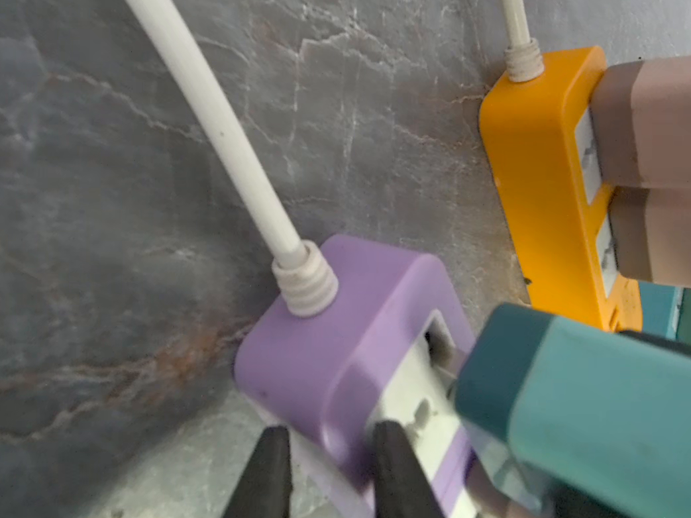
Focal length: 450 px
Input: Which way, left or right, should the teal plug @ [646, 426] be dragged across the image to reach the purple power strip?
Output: left
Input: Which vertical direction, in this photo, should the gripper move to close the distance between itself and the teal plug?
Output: up
